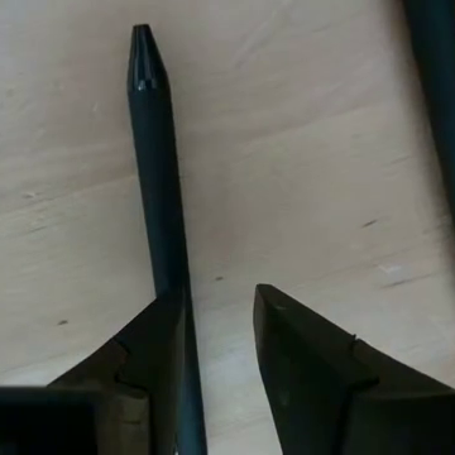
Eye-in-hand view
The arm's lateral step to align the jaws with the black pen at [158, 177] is 1.3 centimeters to the left.
